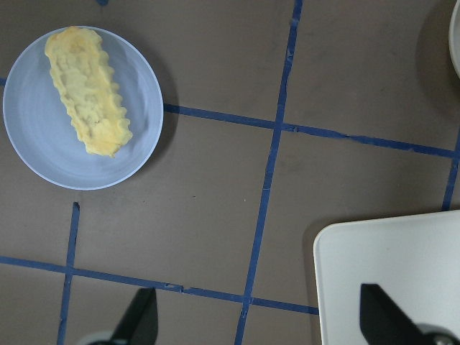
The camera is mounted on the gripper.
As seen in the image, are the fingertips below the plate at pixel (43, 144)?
Yes.
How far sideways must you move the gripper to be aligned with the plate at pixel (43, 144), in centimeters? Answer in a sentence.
To line the gripper up with the plate at pixel (43, 144), it needs to move 25.7 centimeters to the left.
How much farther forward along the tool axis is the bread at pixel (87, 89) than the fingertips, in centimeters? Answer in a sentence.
Along where the gripper points, the separation between its tips and the bread at pixel (87, 89) is 24.0 centimeters.
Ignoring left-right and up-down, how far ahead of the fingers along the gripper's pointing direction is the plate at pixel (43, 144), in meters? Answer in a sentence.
Only counting the approach direction, the plate at pixel (43, 144) is forward of the fingertip plane by 0.282 meters.
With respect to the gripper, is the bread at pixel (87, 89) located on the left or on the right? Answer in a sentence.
The bread at pixel (87, 89) is positioned to the gripper's left.
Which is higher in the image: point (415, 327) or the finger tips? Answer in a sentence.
In the image, the finger tips appear higher than point (415, 327).
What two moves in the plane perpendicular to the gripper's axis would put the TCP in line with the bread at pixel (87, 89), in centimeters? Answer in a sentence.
To line the gripper up with the bread at pixel (87, 89) in its own frame, it should move 17.9 centimeters to the left and 12.8 centimeters up.
